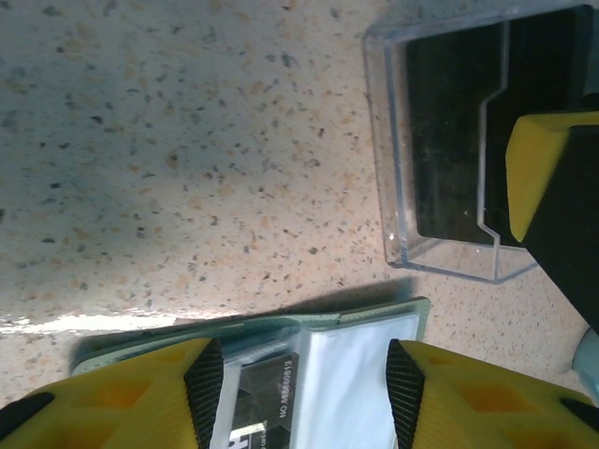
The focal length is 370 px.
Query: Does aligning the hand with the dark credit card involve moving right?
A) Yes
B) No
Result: B
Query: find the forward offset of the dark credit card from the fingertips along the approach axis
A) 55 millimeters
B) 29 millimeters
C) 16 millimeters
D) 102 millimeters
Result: B
